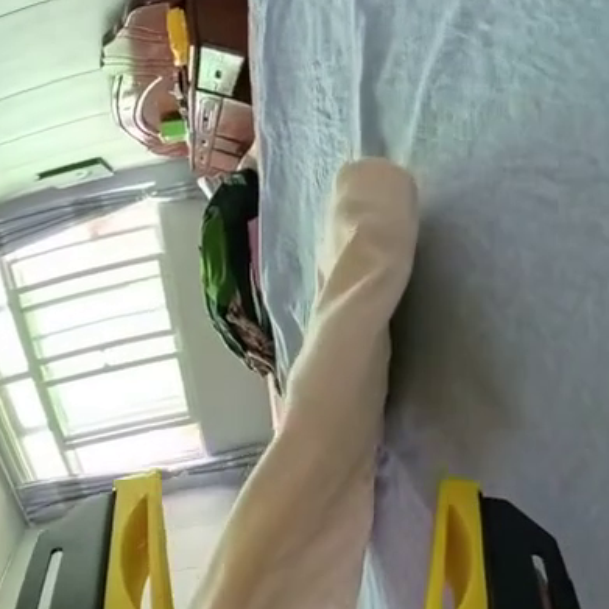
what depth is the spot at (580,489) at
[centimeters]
11.4 cm.

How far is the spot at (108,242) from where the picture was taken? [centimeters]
286.6 cm.

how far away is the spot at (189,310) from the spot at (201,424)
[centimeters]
85.3 cm.

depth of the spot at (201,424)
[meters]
3.118 m.

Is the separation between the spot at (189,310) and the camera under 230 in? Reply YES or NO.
YES.

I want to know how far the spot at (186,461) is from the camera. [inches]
123.8 in.

